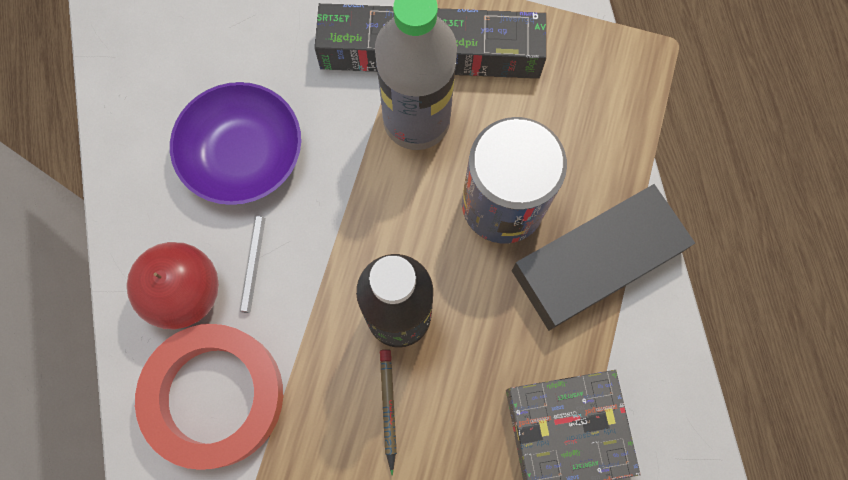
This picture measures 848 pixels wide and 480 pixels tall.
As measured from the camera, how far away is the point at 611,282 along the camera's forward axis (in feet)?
1.999

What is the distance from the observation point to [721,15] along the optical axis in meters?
1.770

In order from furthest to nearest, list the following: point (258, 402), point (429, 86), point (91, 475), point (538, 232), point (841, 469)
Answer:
point (841, 469), point (91, 475), point (538, 232), point (258, 402), point (429, 86)

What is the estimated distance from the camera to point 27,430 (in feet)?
3.225

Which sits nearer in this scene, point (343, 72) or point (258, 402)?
point (258, 402)

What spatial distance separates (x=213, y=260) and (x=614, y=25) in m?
0.433

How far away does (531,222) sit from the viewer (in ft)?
1.954

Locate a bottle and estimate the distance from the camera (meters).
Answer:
(416, 74), 0.542 meters

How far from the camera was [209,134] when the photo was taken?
672 mm

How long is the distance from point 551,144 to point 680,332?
8.24 inches

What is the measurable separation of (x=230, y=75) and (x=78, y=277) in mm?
701

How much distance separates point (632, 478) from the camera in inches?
23.73

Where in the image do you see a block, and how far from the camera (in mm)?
(601, 256), 615 mm

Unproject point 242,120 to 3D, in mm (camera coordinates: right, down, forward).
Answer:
(-166, -109, 677)

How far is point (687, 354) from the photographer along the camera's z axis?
0.629m

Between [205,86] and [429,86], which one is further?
[205,86]

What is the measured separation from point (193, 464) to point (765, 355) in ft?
4.383

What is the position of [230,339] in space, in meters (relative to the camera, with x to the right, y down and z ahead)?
(-0.158, 0.081, 0.605)

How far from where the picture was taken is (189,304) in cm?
58.3
